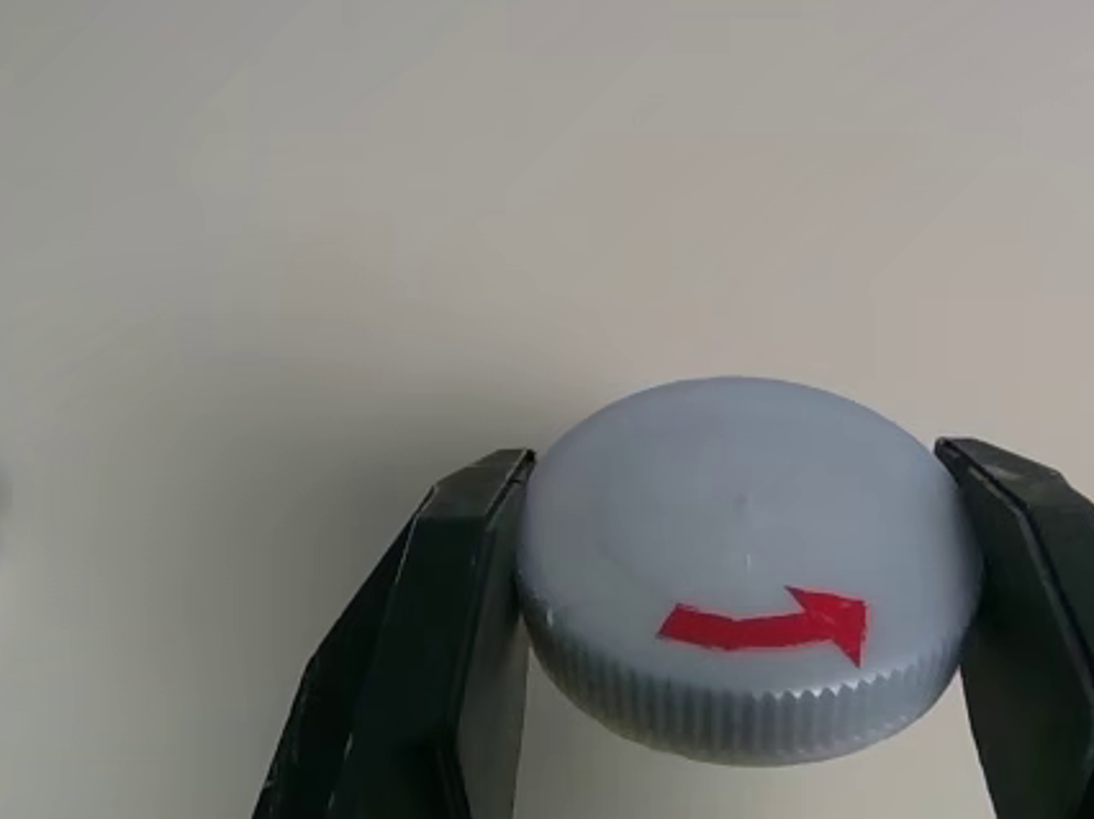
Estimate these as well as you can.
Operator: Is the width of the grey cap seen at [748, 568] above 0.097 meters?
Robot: no
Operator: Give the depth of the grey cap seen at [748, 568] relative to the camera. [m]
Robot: approximately 0.105 meters
